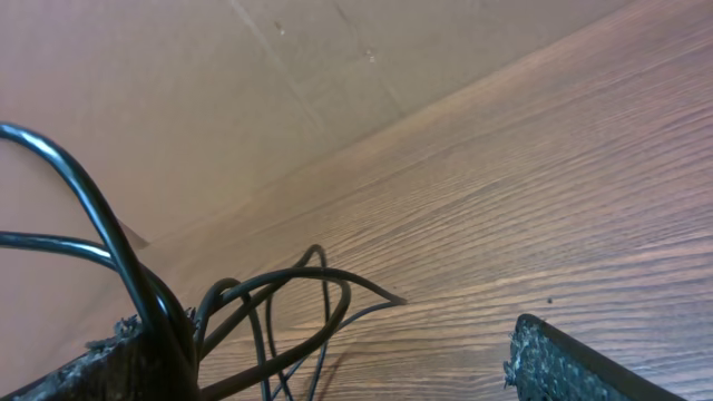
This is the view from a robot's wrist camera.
Depth-wise, the spot at pixel (198, 50) exceeds the spot at pixel (363, 208) by 5.2 in.
Depth-wise, the spot at pixel (453, 108) exceeds the spot at pixel (517, 113) by 4.0 in.
Depth-wise, the spot at pixel (627, 65) exceeds the spot at pixel (525, 232) by 3.0 in.
